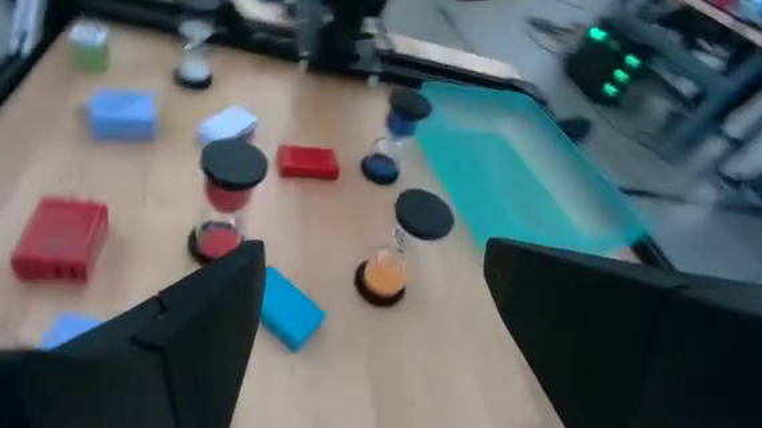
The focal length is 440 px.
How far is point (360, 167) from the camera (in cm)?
50.1
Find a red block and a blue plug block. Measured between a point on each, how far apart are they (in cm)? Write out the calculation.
Red block: pixel (62, 241), depth: about 29.9 cm
Blue plug block: pixel (293, 314), depth: about 32.4 cm
Offset in the image plane: about 16.8 cm
Depth offset = 32.4 - 29.9 = 2.5 cm
Straight-line distance = sqrt(offset in the image plane^2 + depth offset^2) = sqrt(16.8^2 + 2.5^2) = 17.0 cm
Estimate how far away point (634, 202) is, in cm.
234.8
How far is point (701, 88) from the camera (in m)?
2.90
